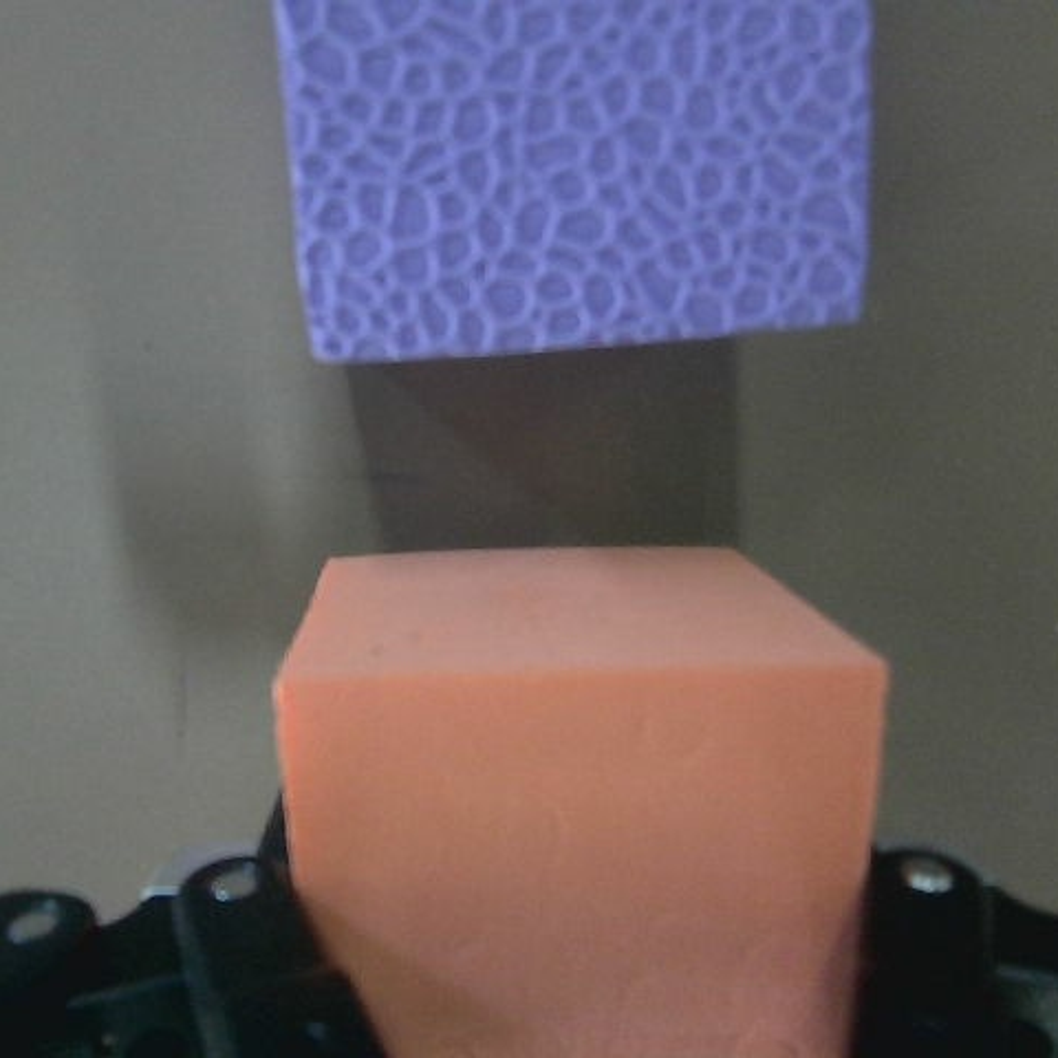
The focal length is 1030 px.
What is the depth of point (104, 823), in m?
0.185
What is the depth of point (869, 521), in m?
0.181
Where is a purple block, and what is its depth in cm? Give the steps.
Position in the image: (530, 175)
Edges: (294, 180), (867, 180)
Size in pixels = 867 - 294 = 573 px
Actual size ≈ 5.8 cm
Distance from the camera = focal length × actual size / size in pixels = 1030 × 5.8 / 573 = 10.4 cm
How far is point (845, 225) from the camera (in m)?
0.106
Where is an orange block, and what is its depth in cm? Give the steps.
Position in the image: (578, 770)
Edges: (287, 803), (873, 803)
Size in pixels = 873 - 287 = 586 px
Actual size ≈ 6.1 cm
Distance from the camera = focal length × actual size / size in pixels = 1030 × 6.1 / 586 = 10.7 cm
